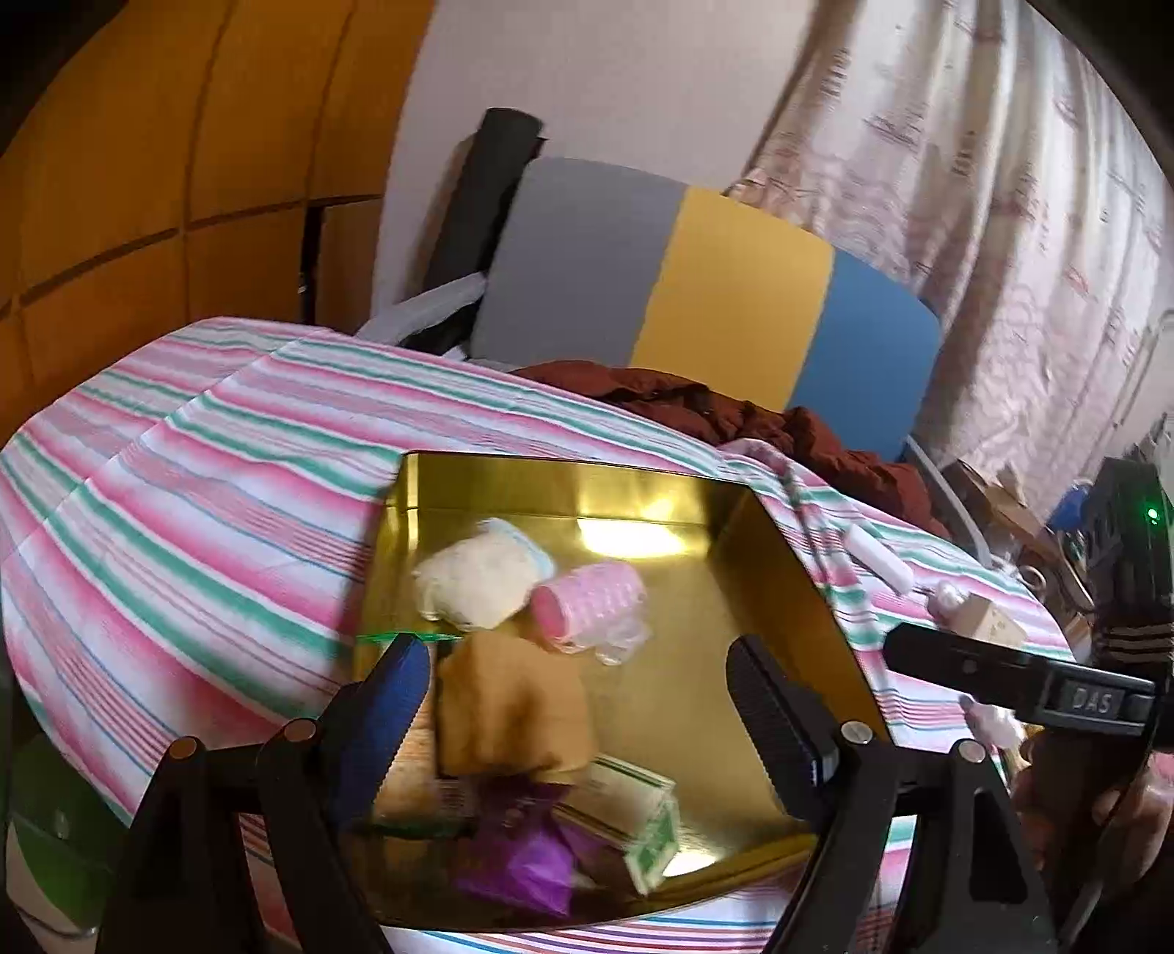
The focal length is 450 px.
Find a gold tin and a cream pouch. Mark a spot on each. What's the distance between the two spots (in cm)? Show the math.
Gold tin: pixel (799, 573), depth: about 28.5 cm
Cream pouch: pixel (478, 577), depth: about 23.3 cm
Difference across the image: about 20.6 cm
Depth difference = 28.5 - 23.3 = 5.2 cm
Distance = sqrt(difference across the image^2 + depth difference^2) = sqrt(20.6^2 + 5.2^2) = 21.2 cm
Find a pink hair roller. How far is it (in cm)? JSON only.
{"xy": [587, 605], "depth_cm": 24.3}
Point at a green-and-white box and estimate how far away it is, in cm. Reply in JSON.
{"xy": [646, 821], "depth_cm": 11.6}
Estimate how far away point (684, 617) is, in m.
0.296
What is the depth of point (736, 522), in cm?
35.5
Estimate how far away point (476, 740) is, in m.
0.157
